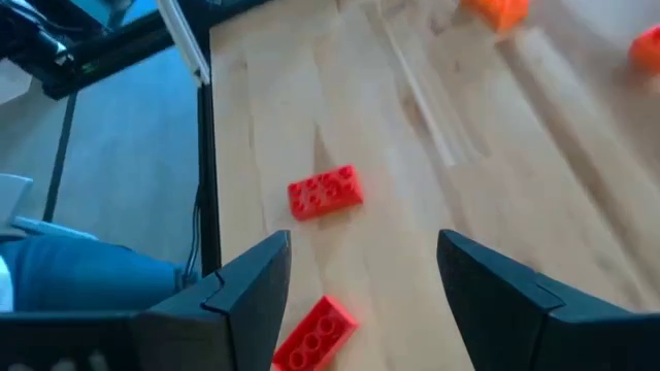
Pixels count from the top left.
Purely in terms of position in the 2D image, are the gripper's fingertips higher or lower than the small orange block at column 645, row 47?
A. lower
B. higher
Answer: A. lower
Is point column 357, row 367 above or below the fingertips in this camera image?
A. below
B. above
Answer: A. below
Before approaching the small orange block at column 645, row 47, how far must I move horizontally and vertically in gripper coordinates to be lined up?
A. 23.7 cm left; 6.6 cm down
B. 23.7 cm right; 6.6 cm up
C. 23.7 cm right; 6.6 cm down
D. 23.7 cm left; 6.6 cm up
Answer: B. 23.7 cm right; 6.6 cm up
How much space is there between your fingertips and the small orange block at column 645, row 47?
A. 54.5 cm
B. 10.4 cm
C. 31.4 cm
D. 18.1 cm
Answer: C. 31.4 cm
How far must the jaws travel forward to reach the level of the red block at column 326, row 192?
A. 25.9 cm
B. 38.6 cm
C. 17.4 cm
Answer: C. 17.4 cm
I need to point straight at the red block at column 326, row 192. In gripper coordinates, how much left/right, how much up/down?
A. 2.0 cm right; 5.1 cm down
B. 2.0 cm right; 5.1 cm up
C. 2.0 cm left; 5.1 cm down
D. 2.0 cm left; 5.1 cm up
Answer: C. 2.0 cm left; 5.1 cm down
